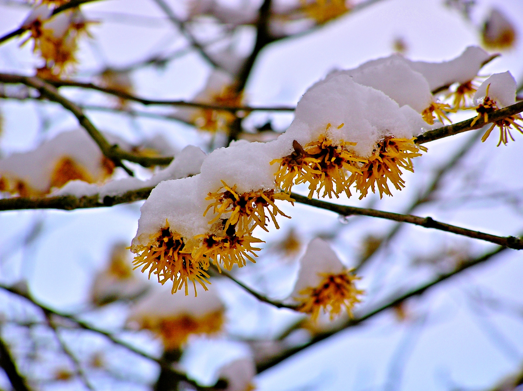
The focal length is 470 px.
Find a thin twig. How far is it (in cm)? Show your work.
Position in the image: (380, 309)
Edges: (257, 368), (506, 248)
Size in pixels = sqrt((506 - 257)**2 + (368 - 248)**2) = 276 px
True size ~ 12.3 cm
Depth = focal length * true size / size in pixels = 470 * 12.3 / 276 = 20.9 cm
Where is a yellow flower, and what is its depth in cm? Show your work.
Position in the image: (177, 315)
Edges: (129, 315), (224, 316)
Size in pixels = sqrt((224 - 129)**2 + (316 - 315)**2) = 95 px
True size ~ 4.5 cm
Depth = focal length * true size / size in pixels = 470 * 4.5 / 95 = 22.3 cm
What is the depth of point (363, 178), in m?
0.106
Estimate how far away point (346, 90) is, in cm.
10.7
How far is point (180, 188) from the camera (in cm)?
10.9
